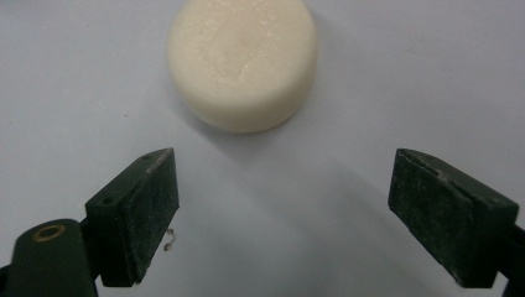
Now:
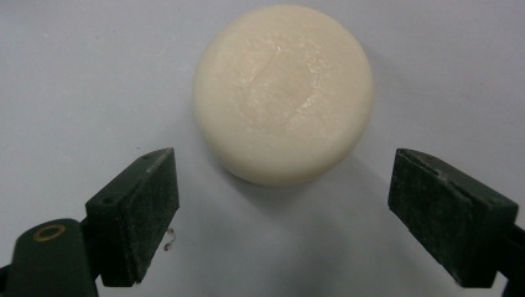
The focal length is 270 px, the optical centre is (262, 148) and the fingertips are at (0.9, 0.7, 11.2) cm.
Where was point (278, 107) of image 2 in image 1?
[235, 54]
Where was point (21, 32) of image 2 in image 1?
[22, 27]
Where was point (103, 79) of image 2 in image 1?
[93, 60]
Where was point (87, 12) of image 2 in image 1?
[79, 6]
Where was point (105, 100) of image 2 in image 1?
[96, 77]
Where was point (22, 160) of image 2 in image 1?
[24, 133]
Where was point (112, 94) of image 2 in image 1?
[101, 72]
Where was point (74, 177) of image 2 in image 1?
[71, 145]
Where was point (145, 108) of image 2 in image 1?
[131, 81]
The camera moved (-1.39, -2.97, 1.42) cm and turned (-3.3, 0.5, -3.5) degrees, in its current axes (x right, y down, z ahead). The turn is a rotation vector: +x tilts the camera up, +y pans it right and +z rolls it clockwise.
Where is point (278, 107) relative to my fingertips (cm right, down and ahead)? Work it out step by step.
In image 1: (235, 54)
Lens distortion: small
With the camera's turn undone = (235, 54) rotated by (3.3, -0.5, 3.5) degrees = (238, 35)
Shift in y = 35 - 107 = -72 px
Pixels from centre = 35 - 148 = -113 px
Depth = (focal length × move down - pixels from centre × move ahead) / shift = (270 × (-2.97) - (-113) × 1.42) / (-72) = (-801.9 - (-160.46)) / (-72) = -641.44 / (-72) = 8.9 cm
Right of the camera = (x - centre x) × depth / focal length = (278 - 262) × 8.9 / 270 = 0.5 cm
Down from the camera = (y - centre y) × depth / focal length = (107 - 148) × 8.9 / 270 = -1.4 cm
Offset = (right, down, depth) - fingertips = (0.5, -1.4, 8.9) - (0.9, 0.7, 11.2) = (-0.4, -2.1, -2.3) cm
Between the fingers? no
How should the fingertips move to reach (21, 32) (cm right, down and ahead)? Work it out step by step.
In image 1: (22, 27)
Lens distortion: small
With the camera's turn undone = (22, 27) rotated by (3.3, -0.5, 3.5) degrees = (19, -8)
Shift in y = -8 - 32 = -40 px
Pixels from centre = -8 - 148 = -156 px
Depth = (focal length × move down - pixels from centre × move ahead) / shift = (270 × (-2.97) - (-156) × 1.42) / (-40) = (-801.9 - (-221.52)) / (-40) = -580.38 / (-40) = 14.5 cm
Right of the camera = (x - centre x) × depth / focal length = (21 - 262) × 14.5 / 270 = -12.9 cm
Down from the camera = (y - centre y) × depth / focal length = (32 - 148) × 14.5 / 270 = -6.2 cm
Offset = (right, down, depth) - fingertips = (-12.9, -6.2, 14.5) - (0.9, 0.7, 11.2) = (-13.8, -6.9, 3.3) cm
Between the fingers? no
